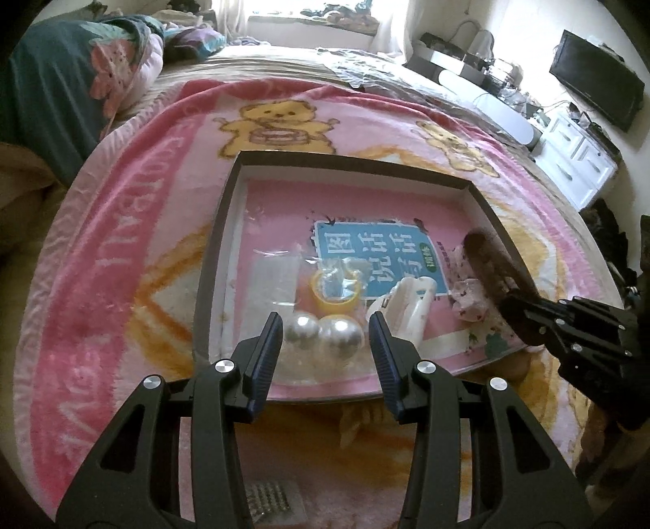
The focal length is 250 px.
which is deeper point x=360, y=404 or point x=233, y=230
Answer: Point x=233, y=230.
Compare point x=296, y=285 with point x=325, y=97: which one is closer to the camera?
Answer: Point x=296, y=285.
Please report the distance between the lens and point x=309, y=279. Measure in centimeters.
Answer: 18.4 cm.
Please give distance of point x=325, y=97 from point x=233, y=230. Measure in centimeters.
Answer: 41.8 cm.
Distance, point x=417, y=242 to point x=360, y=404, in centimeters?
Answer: 16.6 cm.
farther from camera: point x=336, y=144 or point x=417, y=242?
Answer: Point x=336, y=144.
